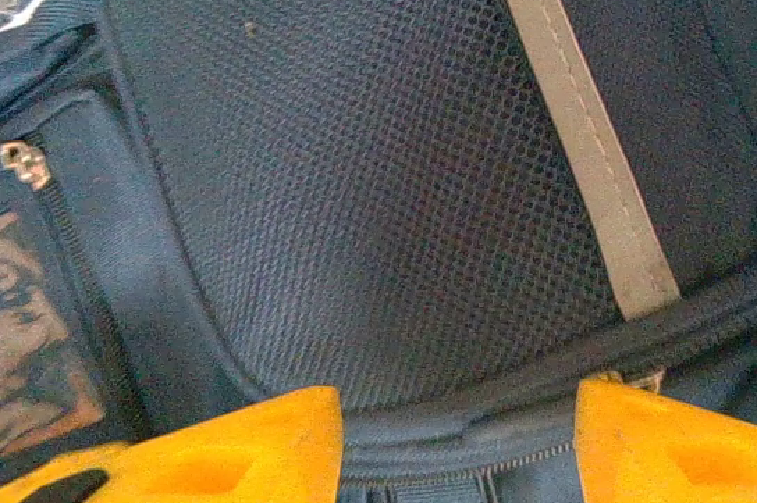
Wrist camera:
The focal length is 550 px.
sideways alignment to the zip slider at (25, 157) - left: 133 millimetres
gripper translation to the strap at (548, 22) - right: 17 millimetres; up: 59 millimetres; forward: 39 millimetres
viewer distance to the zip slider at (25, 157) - 169 millimetres
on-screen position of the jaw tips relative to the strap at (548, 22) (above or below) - below
